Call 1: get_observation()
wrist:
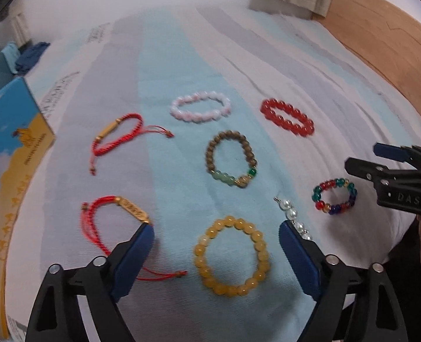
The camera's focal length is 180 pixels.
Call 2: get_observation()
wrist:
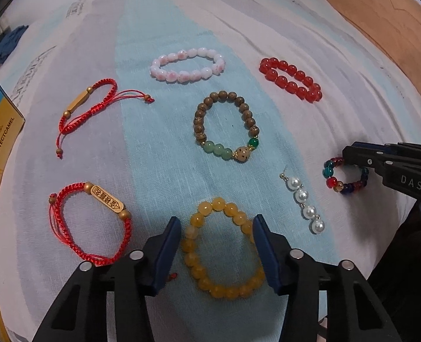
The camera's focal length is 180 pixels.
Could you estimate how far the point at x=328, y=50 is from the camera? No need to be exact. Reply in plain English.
In this image, the depth of the point at x=328, y=50 is roughly 271 mm.

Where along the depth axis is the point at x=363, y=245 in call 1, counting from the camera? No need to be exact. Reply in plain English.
The distance between the camera and the point at x=363, y=245 in call 1 comes out to 141 mm.

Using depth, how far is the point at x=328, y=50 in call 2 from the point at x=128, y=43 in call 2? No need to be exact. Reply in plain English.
The point at x=328, y=50 in call 2 and the point at x=128, y=43 in call 2 sit about 403 mm from each other.

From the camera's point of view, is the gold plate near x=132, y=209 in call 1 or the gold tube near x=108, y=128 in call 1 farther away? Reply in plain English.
Of the gold tube near x=108, y=128 in call 1 and the gold plate near x=132, y=209 in call 1, the more distant from the viewpoint is the gold tube.

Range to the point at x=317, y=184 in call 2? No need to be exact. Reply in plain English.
The point at x=317, y=184 in call 2 sits 139 mm from the camera.

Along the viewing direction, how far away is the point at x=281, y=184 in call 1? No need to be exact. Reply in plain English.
The distance between the lens and the point at x=281, y=184 in call 1 is 179 mm.

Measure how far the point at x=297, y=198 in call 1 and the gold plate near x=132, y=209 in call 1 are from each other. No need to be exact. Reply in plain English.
In the real scene, the point at x=297, y=198 in call 1 and the gold plate near x=132, y=209 in call 1 are separated by 161 mm, point to point.

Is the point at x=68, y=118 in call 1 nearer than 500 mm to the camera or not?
Yes.

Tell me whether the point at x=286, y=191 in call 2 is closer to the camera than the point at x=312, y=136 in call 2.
Yes.

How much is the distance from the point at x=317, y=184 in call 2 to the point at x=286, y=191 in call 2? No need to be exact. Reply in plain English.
The actual distance between the point at x=317, y=184 in call 2 and the point at x=286, y=191 in call 2 is close to 35 mm.

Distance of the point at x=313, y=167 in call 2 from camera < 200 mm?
Yes.

